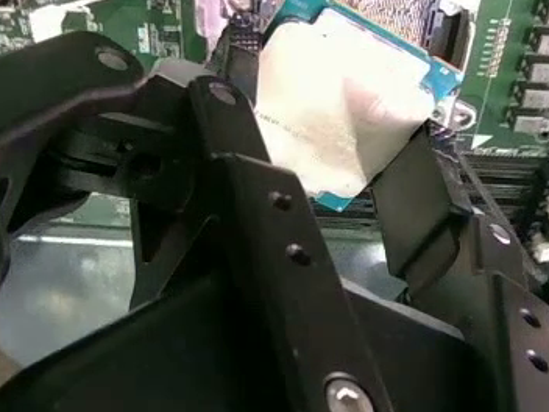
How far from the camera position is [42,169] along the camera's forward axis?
0.330ft

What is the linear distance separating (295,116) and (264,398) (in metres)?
0.089

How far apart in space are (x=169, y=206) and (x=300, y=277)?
0.042 m

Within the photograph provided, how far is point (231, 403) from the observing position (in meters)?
0.067

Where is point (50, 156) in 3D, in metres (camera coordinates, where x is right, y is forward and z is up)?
(-0.036, 0.100, 0.008)

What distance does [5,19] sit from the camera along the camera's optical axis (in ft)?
0.663

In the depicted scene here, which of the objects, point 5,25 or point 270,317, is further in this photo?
point 5,25

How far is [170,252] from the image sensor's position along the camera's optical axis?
0.097 metres

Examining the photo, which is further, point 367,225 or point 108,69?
point 367,225

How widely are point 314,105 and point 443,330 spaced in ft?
0.221

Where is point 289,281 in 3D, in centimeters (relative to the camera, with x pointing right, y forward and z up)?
(0.2, 7.4, -0.9)

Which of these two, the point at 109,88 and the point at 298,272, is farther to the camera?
the point at 109,88

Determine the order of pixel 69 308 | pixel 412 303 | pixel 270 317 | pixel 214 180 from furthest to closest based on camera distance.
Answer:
1. pixel 69 308
2. pixel 412 303
3. pixel 214 180
4. pixel 270 317

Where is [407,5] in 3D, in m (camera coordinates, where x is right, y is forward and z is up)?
(0.042, 0.191, 0.064)

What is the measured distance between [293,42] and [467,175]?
0.050m

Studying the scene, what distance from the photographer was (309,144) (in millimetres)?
151

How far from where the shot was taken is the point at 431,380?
82 mm

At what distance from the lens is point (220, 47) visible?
0.133m

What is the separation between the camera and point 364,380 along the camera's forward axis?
0.067 metres

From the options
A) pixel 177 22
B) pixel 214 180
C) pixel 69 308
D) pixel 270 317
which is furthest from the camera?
pixel 69 308

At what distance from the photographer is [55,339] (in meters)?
0.222

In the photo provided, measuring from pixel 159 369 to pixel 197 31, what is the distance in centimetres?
15.6
